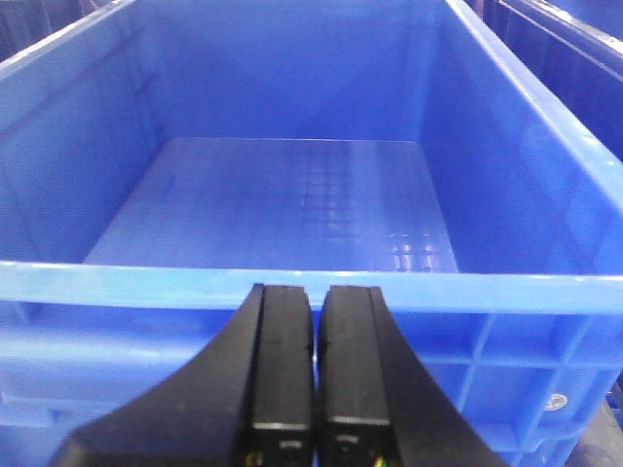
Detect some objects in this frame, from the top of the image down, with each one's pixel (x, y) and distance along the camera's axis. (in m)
- blue plastic bin: [575, 48], 0.355 m
- blue plastic bin: [162, 161], 0.516 m

